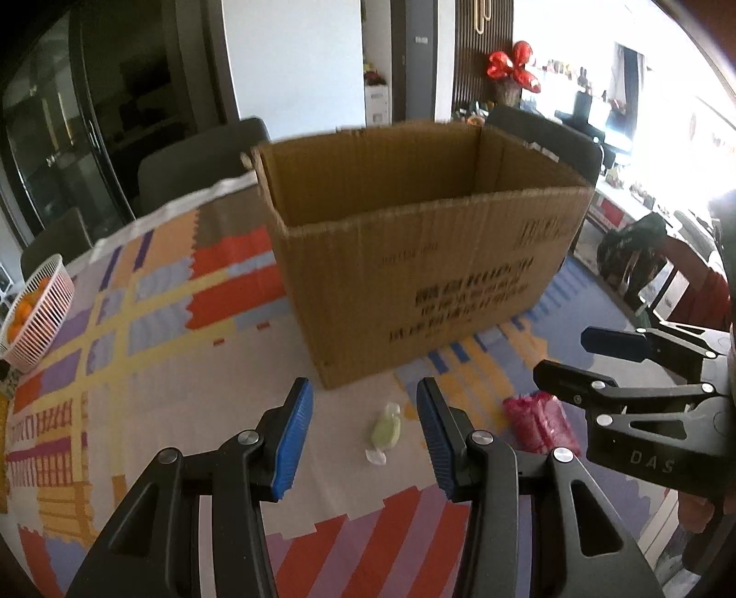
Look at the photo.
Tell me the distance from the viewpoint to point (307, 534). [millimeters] Approximately 151 millimeters.
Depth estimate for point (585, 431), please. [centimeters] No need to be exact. 18 centimeters from the camera.
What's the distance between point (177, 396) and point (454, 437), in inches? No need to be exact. Around 10 inches.
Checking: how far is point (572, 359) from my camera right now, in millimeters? Maybe 225 millimeters.
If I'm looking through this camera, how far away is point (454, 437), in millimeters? Close to 78 millimeters.
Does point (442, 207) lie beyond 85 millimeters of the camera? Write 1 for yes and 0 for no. 1
